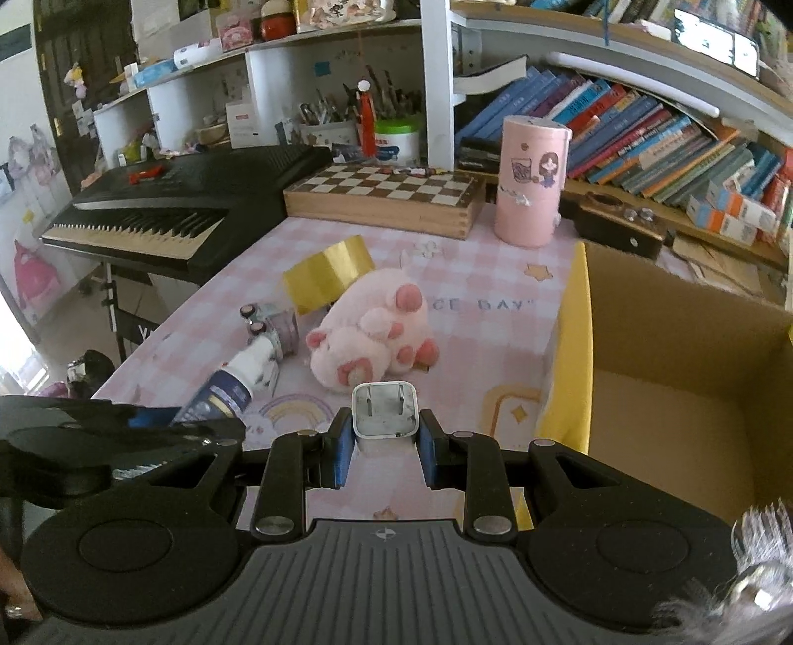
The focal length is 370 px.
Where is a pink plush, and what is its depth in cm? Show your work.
Pixel: (375, 330)
Edges: (309, 347), (427, 311)
Apparent size = √((427 - 309)² + (347 - 311)²) = 123 px
Real size ≈ 9.5 cm
Depth = focal length × real size / apparent size = 370 × 9.5 / 123 = 28.6 cm
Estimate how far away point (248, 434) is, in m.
0.273
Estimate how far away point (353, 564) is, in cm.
4.7
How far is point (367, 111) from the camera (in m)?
0.562
